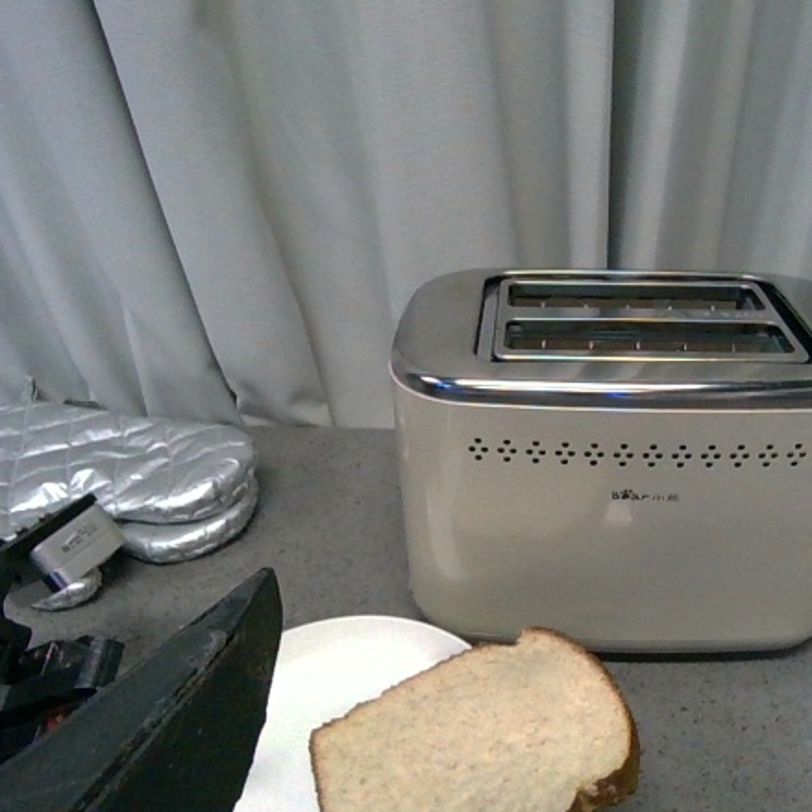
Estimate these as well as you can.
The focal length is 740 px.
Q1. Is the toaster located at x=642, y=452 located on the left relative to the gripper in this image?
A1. no

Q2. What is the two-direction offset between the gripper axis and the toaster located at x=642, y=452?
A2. right: 0.053 m, down: 0.114 m

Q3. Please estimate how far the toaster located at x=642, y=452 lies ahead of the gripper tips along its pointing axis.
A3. 0.214 m

